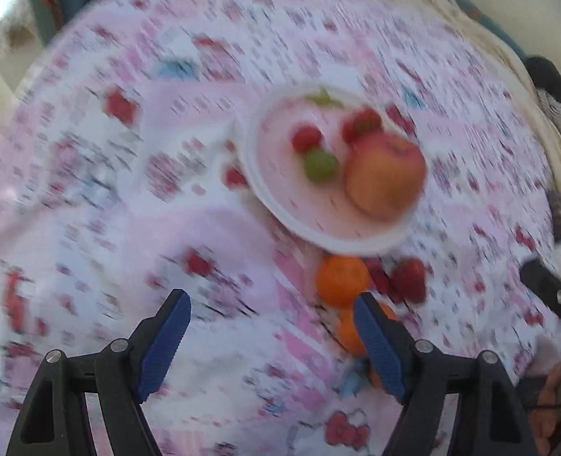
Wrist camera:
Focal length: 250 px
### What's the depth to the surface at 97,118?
7.0 in

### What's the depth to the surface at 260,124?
9.0 in

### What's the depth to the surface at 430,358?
2.5 in

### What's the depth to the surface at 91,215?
6.2 in

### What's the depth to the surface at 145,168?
7.8 in

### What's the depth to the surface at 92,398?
4.5 in

